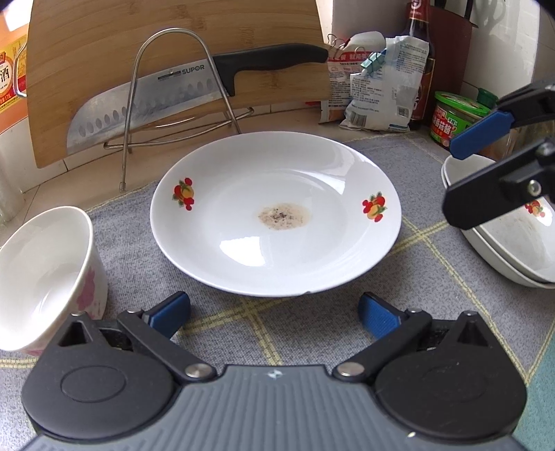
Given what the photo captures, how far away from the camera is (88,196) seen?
23.5 centimetres

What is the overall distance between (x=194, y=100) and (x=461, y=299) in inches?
11.54

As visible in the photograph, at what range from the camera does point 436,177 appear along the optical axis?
10.19 inches

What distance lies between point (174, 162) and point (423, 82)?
0.373 meters

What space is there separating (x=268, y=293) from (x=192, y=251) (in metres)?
0.067

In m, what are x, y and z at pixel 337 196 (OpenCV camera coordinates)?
(0.053, -0.031, 0.215)

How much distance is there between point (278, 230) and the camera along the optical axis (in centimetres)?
19.1

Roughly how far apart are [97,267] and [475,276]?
270mm

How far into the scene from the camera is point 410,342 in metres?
0.070

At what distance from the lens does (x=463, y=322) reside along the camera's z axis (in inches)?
2.85

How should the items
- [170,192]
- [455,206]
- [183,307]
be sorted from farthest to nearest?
[170,192] > [183,307] > [455,206]

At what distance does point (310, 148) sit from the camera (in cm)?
23.9

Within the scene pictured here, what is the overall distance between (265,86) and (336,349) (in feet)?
0.849

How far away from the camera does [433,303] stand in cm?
14.9

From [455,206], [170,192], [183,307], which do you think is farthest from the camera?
[170,192]

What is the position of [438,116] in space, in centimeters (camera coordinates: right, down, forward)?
(25.3, -17.8, 31.0)

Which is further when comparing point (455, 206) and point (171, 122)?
point (171, 122)

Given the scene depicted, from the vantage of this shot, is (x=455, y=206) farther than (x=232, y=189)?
No

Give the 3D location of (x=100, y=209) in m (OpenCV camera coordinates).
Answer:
(-0.170, -0.022, 0.211)

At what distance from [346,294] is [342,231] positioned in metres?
0.051

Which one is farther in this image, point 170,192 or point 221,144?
point 221,144

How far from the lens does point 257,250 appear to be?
0.578ft

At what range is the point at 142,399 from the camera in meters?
0.044
